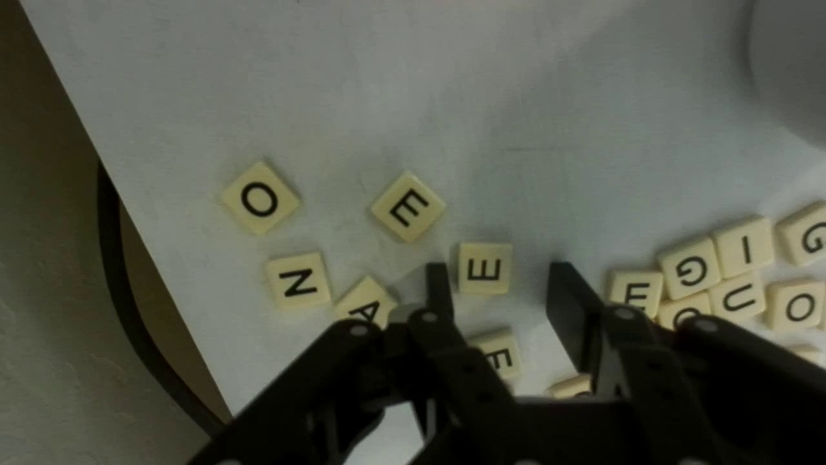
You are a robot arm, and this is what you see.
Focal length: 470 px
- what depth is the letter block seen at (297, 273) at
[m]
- Approx. 0.164 metres.
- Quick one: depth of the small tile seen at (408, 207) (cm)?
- Approx. 15.7 centimetres.
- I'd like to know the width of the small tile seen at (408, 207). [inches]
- Approx. 0.7 inches.
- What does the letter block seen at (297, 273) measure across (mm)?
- Approx. 19 millimetres.
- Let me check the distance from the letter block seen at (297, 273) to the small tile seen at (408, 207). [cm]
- Approx. 4.5 centimetres.
